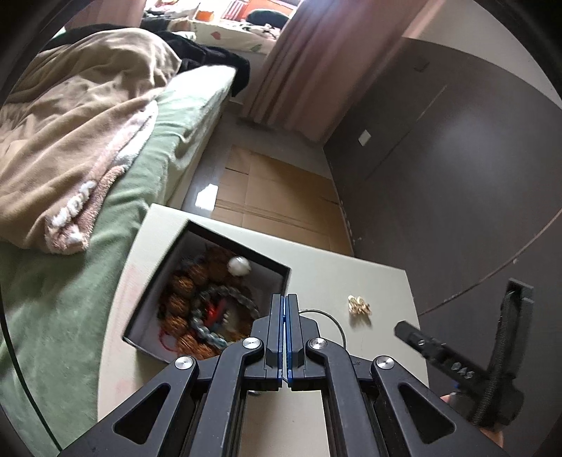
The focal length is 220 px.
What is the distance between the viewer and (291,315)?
0.100 m

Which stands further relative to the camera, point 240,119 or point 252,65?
point 240,119

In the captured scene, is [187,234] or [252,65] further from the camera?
[252,65]

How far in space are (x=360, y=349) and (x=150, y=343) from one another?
9.53 inches

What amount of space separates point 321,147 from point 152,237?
64.60 inches

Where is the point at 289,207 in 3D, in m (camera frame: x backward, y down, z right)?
(-1.034, -0.178, 0.035)

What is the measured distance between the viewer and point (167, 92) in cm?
40.0

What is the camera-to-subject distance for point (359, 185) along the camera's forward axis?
110.7 centimetres

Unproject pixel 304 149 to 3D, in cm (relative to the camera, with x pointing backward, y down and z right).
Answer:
(-145.3, -68.3, 15.9)

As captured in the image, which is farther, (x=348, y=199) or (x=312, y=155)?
(x=312, y=155)

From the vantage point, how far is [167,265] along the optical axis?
158 millimetres

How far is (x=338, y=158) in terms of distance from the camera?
1.361 metres

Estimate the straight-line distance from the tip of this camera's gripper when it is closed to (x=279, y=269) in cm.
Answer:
6.5

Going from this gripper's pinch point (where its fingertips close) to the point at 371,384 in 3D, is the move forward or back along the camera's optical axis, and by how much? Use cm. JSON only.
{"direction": "back", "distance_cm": 6.9}

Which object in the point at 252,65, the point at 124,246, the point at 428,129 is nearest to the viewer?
the point at 124,246

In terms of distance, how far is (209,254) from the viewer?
19.0 centimetres

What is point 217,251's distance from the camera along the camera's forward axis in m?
0.189

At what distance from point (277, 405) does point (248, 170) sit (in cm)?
106.1

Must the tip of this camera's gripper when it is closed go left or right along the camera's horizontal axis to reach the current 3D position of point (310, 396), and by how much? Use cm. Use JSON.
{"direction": "right", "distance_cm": 3.0}

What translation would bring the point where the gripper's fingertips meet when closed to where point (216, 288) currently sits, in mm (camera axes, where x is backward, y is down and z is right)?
(-51, 4, -58)

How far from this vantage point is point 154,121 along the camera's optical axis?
31.6cm

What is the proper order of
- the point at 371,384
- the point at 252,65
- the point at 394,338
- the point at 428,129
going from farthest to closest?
the point at 252,65 > the point at 428,129 > the point at 394,338 > the point at 371,384

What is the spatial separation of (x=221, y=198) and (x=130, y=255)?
0.737 m

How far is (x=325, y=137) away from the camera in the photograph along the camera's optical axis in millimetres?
1499

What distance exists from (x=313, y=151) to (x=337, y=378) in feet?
5.355

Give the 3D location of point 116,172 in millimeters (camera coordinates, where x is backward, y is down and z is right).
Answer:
(-212, -96, -220)

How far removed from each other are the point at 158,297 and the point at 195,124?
443 mm
